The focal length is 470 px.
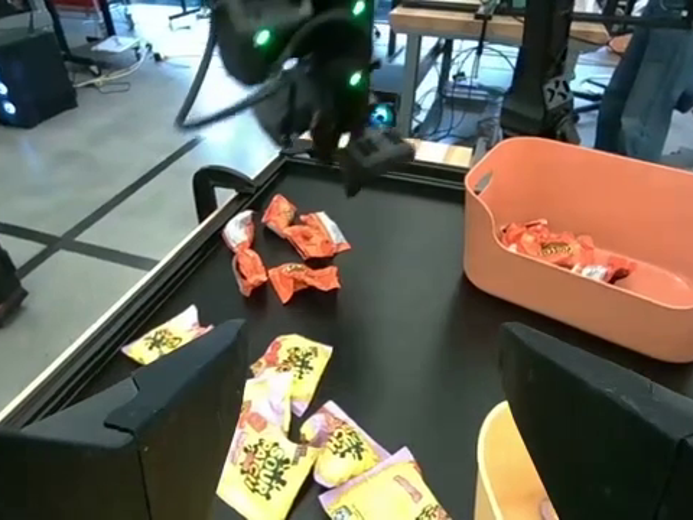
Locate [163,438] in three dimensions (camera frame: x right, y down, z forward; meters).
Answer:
(-0.025, 0.025, 0.064)

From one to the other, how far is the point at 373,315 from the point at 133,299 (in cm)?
25.3

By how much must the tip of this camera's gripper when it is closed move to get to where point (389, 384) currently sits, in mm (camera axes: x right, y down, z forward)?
(31, 93, 312)

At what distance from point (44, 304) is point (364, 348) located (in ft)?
5.51

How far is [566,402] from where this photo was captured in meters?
0.08

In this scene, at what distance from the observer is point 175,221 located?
2130 mm

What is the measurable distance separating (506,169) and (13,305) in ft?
5.74

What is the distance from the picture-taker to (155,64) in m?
4.07

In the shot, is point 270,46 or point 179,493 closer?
point 179,493

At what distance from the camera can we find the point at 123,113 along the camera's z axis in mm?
3172

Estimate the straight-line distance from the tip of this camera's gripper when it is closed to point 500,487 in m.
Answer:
0.24

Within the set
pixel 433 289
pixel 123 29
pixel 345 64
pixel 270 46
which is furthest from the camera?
pixel 123 29

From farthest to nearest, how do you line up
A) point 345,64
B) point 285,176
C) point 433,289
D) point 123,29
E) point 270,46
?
point 123,29 > point 285,176 > point 433,289 > point 345,64 > point 270,46

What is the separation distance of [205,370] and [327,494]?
28.3 cm

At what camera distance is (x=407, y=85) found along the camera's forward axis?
1930 millimetres

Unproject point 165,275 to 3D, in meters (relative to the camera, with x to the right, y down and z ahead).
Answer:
(-0.204, 0.017, 0.518)

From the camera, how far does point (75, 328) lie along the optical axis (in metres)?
1.59

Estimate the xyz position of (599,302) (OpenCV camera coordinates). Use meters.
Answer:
(0.234, 0.040, 0.438)

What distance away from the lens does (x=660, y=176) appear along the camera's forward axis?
0.51 m

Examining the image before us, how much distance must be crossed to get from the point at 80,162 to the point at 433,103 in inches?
79.95

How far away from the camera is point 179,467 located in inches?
2.71

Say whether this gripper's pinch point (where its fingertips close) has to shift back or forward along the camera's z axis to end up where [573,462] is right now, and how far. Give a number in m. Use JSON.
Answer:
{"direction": "back", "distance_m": 0.030}

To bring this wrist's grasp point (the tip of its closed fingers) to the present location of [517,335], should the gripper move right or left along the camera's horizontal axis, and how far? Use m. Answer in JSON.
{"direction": "right", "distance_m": 0.029}

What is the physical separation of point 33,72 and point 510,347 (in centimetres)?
366.1

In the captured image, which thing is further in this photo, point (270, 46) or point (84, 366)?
point (84, 366)

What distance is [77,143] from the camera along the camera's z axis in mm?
2793

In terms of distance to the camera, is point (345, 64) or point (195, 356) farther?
point (345, 64)
